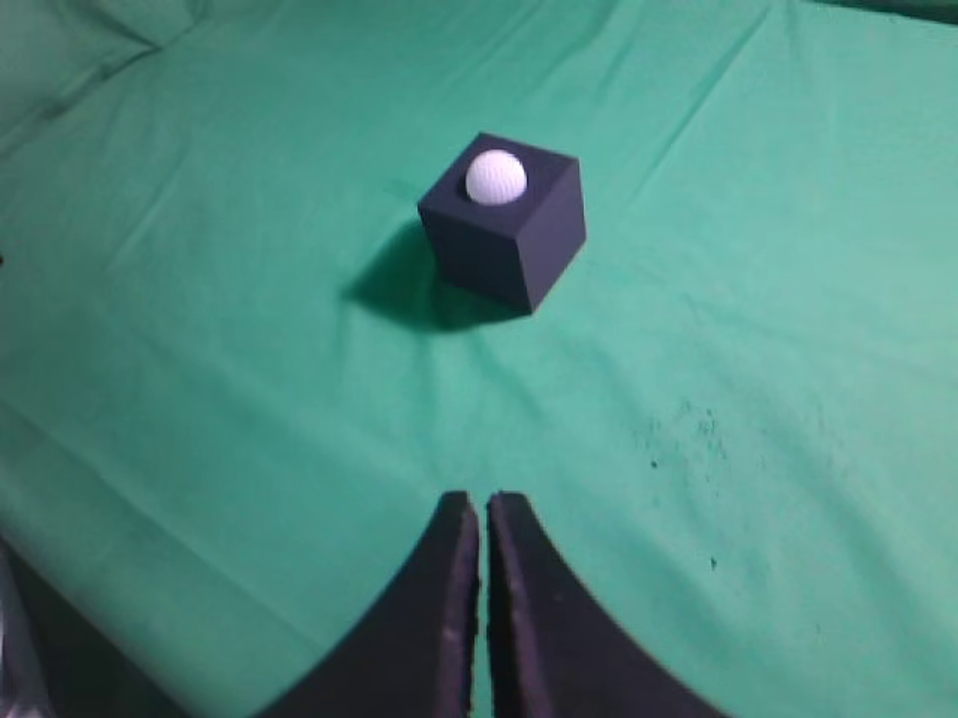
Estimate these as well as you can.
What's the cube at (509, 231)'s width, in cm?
about 11.3 cm

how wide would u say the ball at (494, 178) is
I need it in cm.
about 3.8 cm

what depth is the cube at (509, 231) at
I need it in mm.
about 448 mm

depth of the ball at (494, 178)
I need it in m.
about 0.462 m

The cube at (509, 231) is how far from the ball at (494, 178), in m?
about 0.038 m

